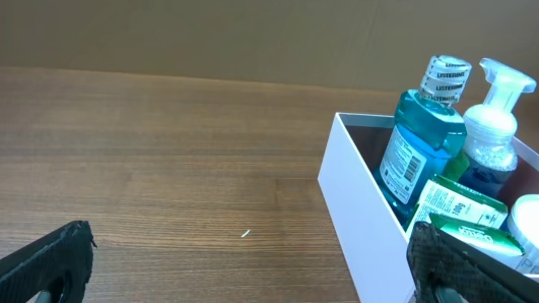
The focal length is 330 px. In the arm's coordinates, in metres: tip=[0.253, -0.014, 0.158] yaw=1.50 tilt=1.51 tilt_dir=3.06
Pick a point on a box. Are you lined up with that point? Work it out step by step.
Box: at (369, 232)
Where the gripper would land, going straight down: below the picture
Error right in the picture ≈ 0.105 m
Error up in the picture ≈ 0.113 m
Picture right, in the arm's axes = (cos(yaw), sin(yaw)) = (cos(1.50), sin(1.50)) = (0.071, 0.997)
Picture up, in the arm's axes = (-sin(yaw), cos(yaw)) = (-0.997, 0.071)
Move = error right × picture right + error up × picture up = 0.105 × (0.071, 0.997) + 0.113 × (-0.997, 0.071) = (-0.105, 0.113) m
New position = tip + move = (0.253, -0.014) + (-0.105, 0.113) = (0.148, 0.099) m
Distance to move = √((-0.105)² + 0.113²) = 0.154 m
Lined up (within 0.02 m)? 0.154 ≥ 0.02, so no
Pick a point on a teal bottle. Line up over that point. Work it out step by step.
Teal bottle: at (428, 133)
Where the gripper would land, going straight down: below the picture
Error right in the picture ≈ 0.158 m
Error up in the picture ≈ 0.171 m
Picture right, in the arm's axes = (cos(yaw), sin(yaw)) = (cos(1.50), sin(1.50)) = (0.071, 0.997)
Picture up, in the arm's axes = (-sin(yaw), cos(yaw)) = (-0.997, 0.071)
Move = error right × picture right + error up × picture up = 0.158 × (0.071, 0.997) + 0.171 × (-0.997, 0.071) = (-0.159, 0.170) m
New position = tip + move = (0.253, -0.014) + (-0.159, 0.170) = (0.094, 0.156) m
Distance to move = √((-0.159)² + 0.170²) = 0.233 m
Lined up before moving (within 0.02 m)? 0.233 ≥ 0.02, so no
